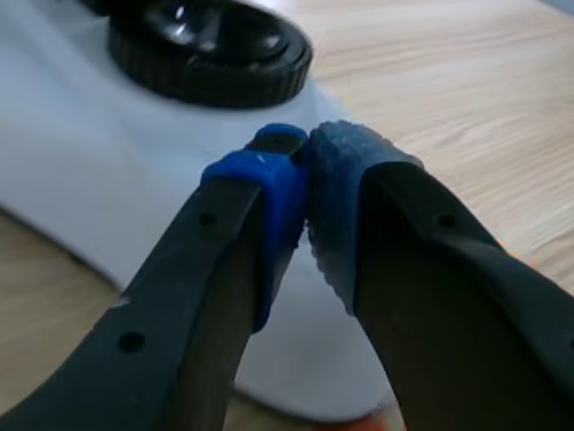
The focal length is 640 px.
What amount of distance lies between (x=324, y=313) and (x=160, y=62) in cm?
8.1

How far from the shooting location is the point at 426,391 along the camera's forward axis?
0.305 feet

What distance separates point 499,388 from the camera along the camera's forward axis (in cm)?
7.5

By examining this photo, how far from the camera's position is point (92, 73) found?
0.18 metres

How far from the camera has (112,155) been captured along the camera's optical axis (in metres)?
0.17

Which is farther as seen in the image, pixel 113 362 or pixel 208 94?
pixel 208 94

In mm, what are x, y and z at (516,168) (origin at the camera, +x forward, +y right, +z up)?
(352, 125, 26)

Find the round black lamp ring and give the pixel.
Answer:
(210,54)

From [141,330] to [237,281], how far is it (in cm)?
2.4

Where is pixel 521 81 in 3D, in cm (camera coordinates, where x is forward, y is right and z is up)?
(45.9, 16.9, 9.7)

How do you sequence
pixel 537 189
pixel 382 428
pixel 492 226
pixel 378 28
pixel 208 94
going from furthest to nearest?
1. pixel 378 28
2. pixel 537 189
3. pixel 492 226
4. pixel 382 428
5. pixel 208 94

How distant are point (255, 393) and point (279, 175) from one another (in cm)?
8.7

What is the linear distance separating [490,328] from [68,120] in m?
0.14

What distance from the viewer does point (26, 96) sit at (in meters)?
0.19

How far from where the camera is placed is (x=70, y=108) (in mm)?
181

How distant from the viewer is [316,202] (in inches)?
4.91

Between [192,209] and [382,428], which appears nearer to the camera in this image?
[192,209]

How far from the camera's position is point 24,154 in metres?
0.19
